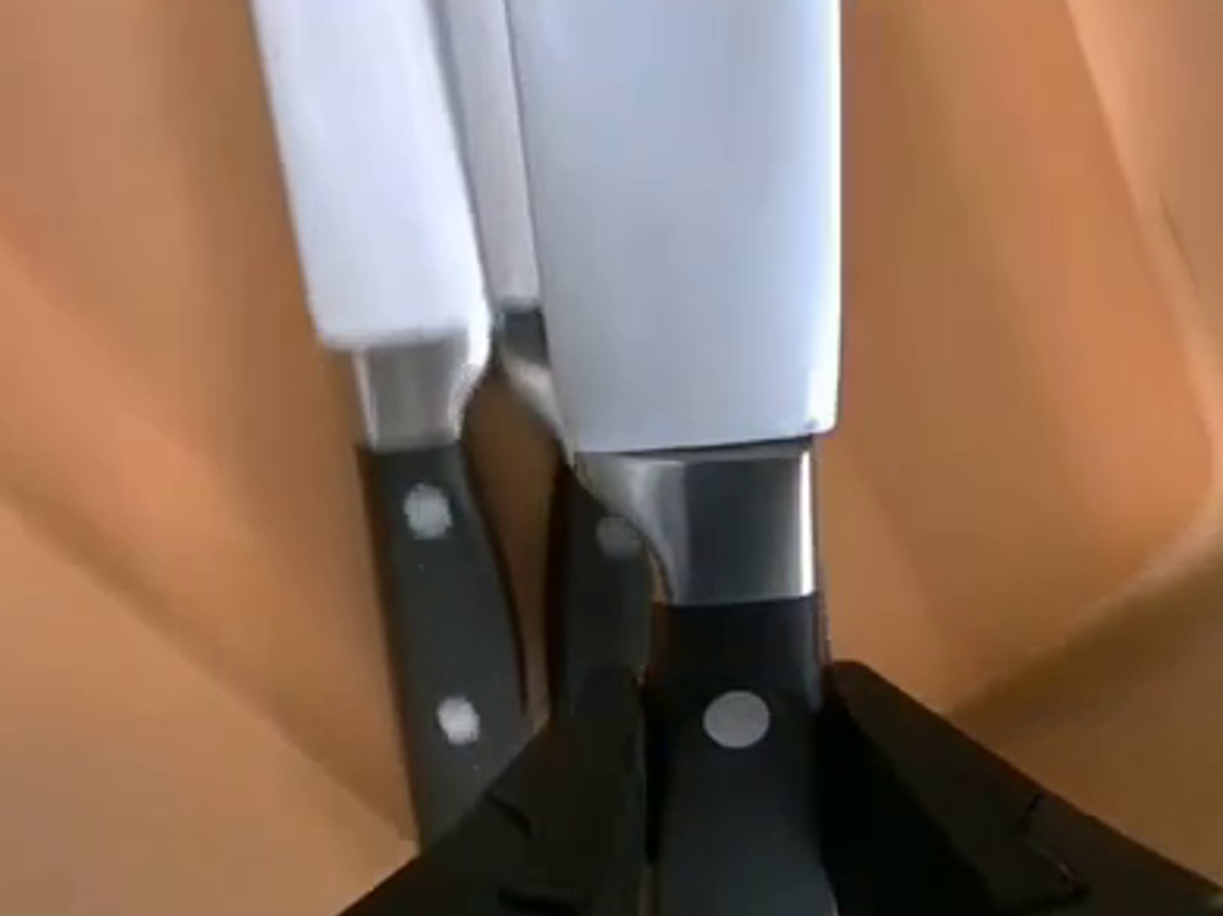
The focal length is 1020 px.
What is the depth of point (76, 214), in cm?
13.0
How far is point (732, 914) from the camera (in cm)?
9.1
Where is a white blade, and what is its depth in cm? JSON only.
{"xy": [384, 70], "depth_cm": 12.0}
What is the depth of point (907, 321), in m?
0.164
